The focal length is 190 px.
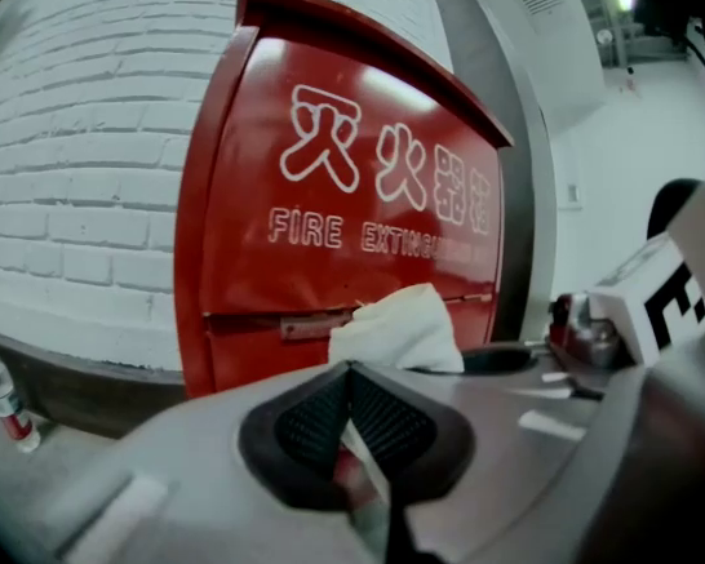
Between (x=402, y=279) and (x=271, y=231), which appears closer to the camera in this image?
(x=271, y=231)

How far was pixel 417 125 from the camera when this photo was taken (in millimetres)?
129

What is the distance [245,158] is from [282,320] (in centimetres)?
8.9

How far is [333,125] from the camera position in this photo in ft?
0.32

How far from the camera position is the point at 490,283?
0.730 feet

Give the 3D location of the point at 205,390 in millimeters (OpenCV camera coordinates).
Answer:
(-83, 64, 87)

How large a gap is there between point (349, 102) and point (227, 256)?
4.85 inches

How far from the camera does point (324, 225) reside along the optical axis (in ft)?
0.34

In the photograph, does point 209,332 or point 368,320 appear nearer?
point 209,332

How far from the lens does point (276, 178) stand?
0.09m

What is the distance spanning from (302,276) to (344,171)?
6.6 centimetres

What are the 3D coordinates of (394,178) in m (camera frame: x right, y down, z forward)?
(0.030, -0.070, 0.122)

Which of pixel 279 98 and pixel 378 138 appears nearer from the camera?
pixel 279 98

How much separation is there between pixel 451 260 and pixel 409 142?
0.11 metres

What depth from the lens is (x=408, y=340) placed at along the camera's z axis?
0.12m

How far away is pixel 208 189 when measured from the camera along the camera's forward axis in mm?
74

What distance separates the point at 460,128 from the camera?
159mm
